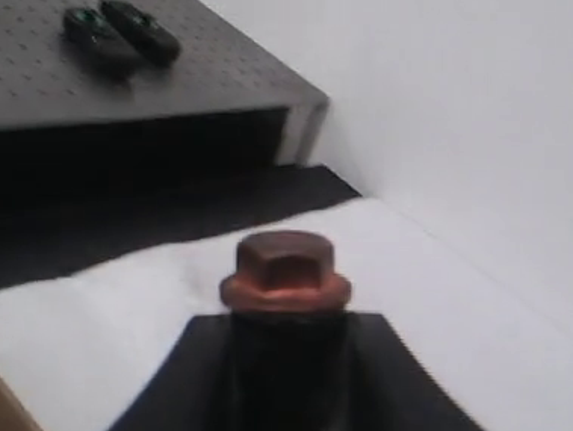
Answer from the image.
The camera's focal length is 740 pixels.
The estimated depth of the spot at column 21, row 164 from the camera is 52.4 cm.
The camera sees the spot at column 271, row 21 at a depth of 78.9 cm.
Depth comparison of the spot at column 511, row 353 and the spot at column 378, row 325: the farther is the spot at column 511, row 353.
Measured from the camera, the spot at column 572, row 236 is 60.6 cm away.
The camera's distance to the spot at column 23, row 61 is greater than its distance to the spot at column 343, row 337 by 47.4 cm.
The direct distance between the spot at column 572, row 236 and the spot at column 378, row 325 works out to 54.0 cm.
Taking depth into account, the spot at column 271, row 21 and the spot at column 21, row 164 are 35.8 cm apart.
